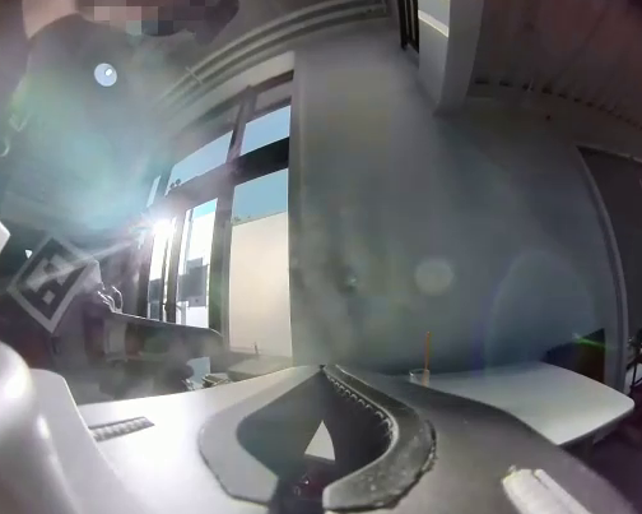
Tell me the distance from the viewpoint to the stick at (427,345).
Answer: It's about 32.0 inches away.
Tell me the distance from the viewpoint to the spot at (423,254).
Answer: It's about 37.2 inches away.
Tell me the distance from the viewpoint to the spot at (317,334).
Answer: It's about 40.2 inches away.
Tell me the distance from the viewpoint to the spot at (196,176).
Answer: It's about 83.5 inches away.
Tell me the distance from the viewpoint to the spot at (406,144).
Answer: It's about 44.1 inches away.
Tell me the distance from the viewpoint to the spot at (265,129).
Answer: It's about 82.9 inches away.
